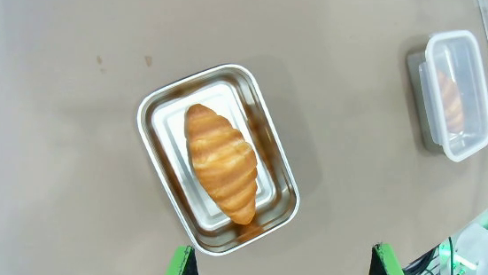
Operator: If I pad the canvas so the white lid ends up centred, which side needs the extra padding, left or right? Answer in JSON.
Robot: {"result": "right"}
Operator: If I flick the white lid sideways toward whichever left-or-right border of the image is farthest, does it go right or left? Answer in JSON.
Robot: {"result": "left"}
